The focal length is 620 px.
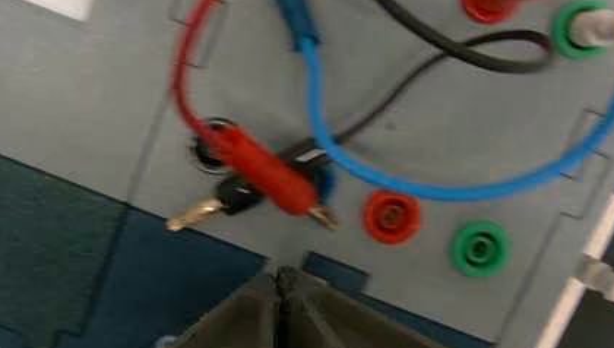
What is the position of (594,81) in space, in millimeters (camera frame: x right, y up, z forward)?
(68, 22, 156)

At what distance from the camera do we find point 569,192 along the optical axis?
16.0 cm

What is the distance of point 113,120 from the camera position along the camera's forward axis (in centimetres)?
14.8

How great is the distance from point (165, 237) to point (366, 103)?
59 mm

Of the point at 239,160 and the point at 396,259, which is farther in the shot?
the point at 396,259

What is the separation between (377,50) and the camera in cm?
15.0

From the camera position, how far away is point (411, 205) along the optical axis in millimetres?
154

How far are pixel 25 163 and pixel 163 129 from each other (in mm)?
35

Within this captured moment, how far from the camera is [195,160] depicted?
0.150 metres

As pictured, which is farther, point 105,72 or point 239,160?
point 105,72

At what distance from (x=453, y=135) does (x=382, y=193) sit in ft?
0.073

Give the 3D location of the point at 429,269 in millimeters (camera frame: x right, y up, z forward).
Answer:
(30, -24, 160)

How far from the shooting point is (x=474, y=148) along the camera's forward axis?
156 millimetres

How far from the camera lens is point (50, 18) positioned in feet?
0.469

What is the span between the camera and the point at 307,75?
150 mm

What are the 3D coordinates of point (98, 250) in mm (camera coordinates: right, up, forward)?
(-53, -19, 152)

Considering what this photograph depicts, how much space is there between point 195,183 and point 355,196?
40 mm

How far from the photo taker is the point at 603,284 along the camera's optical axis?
0.170 metres

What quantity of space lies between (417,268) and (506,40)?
0.058 meters

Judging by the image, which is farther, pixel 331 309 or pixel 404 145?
pixel 404 145

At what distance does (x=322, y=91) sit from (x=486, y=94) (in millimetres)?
39
